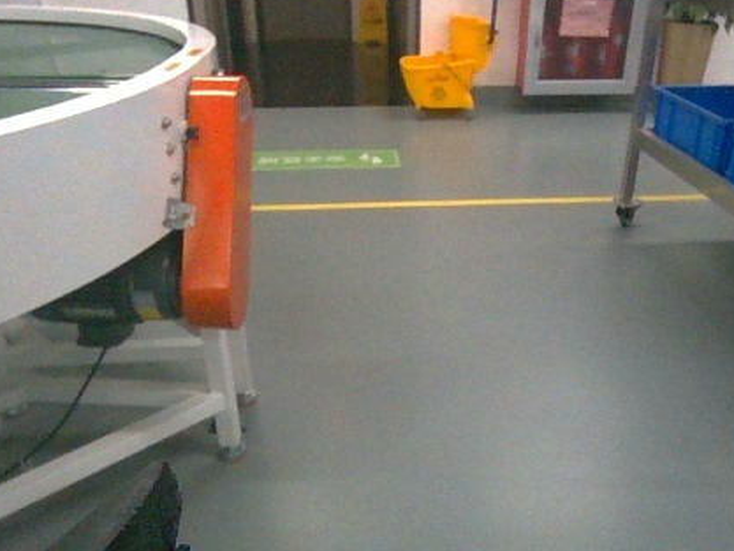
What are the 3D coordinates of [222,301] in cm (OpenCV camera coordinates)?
(-23.8, 4.5, 120.1)

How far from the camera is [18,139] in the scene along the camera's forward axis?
918 mm

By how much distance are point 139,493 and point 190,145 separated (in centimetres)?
118.4

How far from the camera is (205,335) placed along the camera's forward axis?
143.4cm

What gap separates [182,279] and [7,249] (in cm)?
31.3

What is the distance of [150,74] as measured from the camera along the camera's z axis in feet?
3.856

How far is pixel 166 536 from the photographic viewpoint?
10.0 centimetres

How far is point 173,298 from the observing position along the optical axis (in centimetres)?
121.8

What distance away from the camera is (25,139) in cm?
92.7

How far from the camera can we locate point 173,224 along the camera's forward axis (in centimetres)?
118.7

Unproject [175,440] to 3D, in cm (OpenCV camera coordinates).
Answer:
(-43.6, 37.9, 163.4)

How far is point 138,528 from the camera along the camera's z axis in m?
0.084

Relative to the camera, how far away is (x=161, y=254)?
1.213 m

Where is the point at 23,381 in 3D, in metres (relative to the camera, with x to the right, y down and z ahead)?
(-0.743, 0.232, 1.585)
